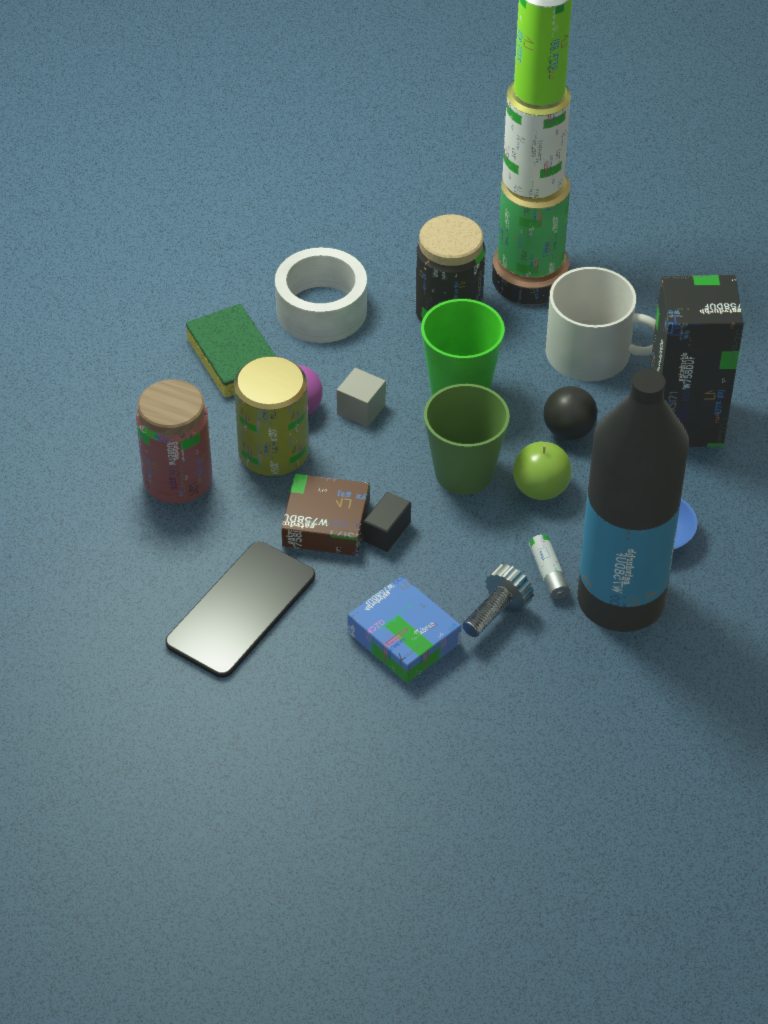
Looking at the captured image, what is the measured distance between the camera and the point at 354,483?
8.022ft

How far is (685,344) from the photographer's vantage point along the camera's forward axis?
240.1cm

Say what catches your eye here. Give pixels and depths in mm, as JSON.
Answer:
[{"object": "sponge", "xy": [227, 344], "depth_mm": 2579}, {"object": "mug", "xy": [592, 324], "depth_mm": 2631}]

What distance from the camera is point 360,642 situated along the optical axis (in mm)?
2346

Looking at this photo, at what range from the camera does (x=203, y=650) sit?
7.649ft

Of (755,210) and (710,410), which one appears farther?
(755,210)

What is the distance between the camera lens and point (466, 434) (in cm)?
249.5

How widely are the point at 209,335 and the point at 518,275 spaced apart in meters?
0.347

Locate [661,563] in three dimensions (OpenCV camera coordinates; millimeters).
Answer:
(266, 49, 2295)

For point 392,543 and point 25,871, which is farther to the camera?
point 392,543

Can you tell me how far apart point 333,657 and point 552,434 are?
0.373m

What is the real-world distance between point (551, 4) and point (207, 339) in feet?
1.717

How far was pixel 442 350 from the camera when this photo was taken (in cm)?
255.0

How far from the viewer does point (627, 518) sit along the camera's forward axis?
2230mm

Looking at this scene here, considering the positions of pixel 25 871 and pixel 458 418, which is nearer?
pixel 25 871

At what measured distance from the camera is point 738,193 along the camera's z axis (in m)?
2.777

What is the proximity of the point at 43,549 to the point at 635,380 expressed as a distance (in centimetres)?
65.2

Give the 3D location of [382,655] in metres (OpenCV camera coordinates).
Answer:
(-0.001, 0.139, 2.324)
